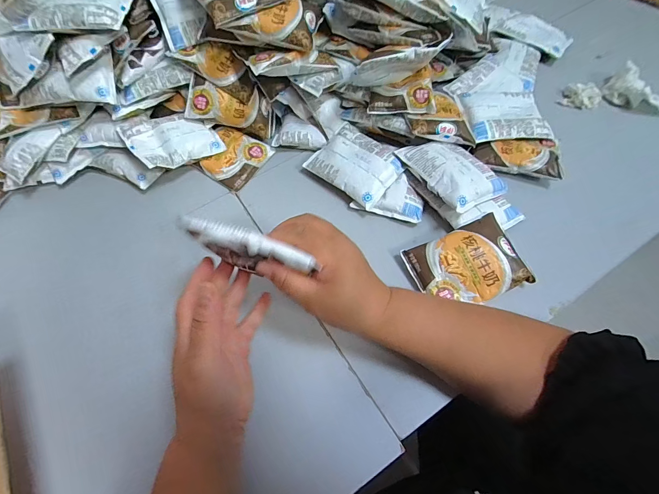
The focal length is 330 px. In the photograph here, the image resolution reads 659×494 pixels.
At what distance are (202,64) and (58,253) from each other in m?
0.340

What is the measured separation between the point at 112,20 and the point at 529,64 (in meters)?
0.636

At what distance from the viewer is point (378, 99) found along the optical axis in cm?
48.1

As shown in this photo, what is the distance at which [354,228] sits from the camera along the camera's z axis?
459mm

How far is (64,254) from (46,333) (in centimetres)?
11.6

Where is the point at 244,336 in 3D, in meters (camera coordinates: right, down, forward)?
(-0.087, 0.092, 0.340)

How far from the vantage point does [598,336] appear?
0.307 m

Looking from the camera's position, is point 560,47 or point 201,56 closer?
point 201,56

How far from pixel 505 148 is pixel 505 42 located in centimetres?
27.7

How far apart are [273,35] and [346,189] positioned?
0.221 m

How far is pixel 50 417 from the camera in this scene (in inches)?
14.22

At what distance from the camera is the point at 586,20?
30.65 inches

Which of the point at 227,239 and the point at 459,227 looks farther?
the point at 459,227

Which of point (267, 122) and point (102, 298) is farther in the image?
point (267, 122)

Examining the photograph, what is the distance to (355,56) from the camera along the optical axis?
19.28 inches

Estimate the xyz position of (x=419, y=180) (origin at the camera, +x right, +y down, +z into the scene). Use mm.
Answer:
(122, -90, 448)

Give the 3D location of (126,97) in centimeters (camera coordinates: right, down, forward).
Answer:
(-30.2, -22.3, 49.4)

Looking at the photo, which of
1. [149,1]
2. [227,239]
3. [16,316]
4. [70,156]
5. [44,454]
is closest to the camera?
[227,239]

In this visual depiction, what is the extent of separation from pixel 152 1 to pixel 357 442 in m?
0.621

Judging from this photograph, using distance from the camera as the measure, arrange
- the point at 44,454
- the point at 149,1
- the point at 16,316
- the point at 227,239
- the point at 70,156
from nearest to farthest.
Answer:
the point at 227,239, the point at 44,454, the point at 16,316, the point at 149,1, the point at 70,156

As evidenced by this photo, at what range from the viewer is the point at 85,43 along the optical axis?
1.393ft

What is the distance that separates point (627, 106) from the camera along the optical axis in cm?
53.3

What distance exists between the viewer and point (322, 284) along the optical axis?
0.957 ft
